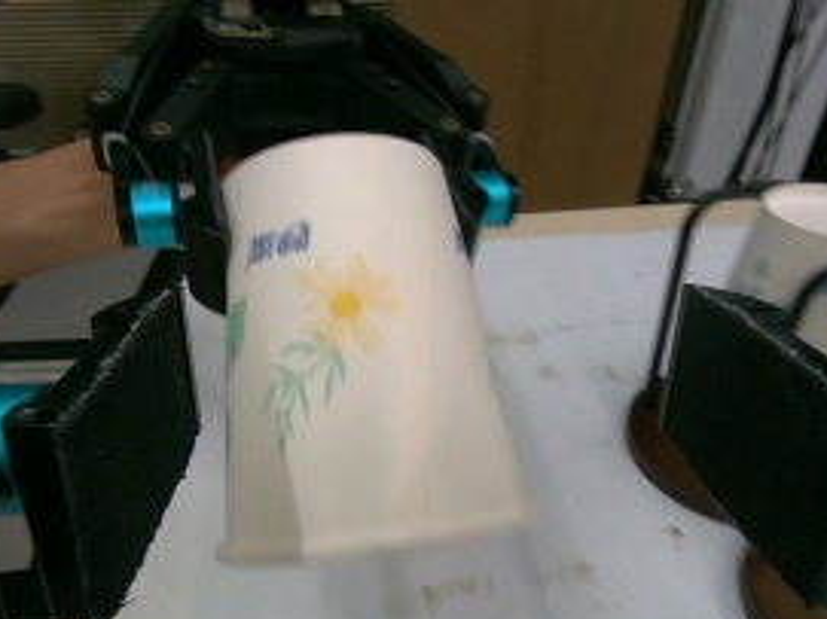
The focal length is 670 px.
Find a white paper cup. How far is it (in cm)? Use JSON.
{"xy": [370, 465], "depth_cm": 11.4}
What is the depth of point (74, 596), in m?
0.072
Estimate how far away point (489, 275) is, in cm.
49.4
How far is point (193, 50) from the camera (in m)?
0.205
